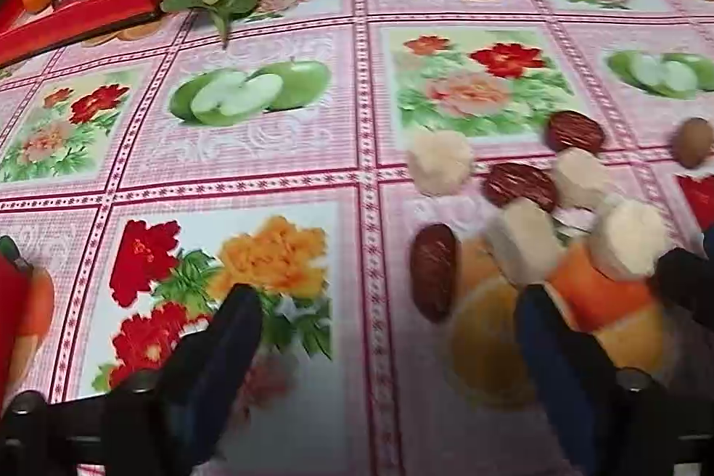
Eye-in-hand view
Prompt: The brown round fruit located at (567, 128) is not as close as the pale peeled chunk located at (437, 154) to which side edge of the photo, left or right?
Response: left

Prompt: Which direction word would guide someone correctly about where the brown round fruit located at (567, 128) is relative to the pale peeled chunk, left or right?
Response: right

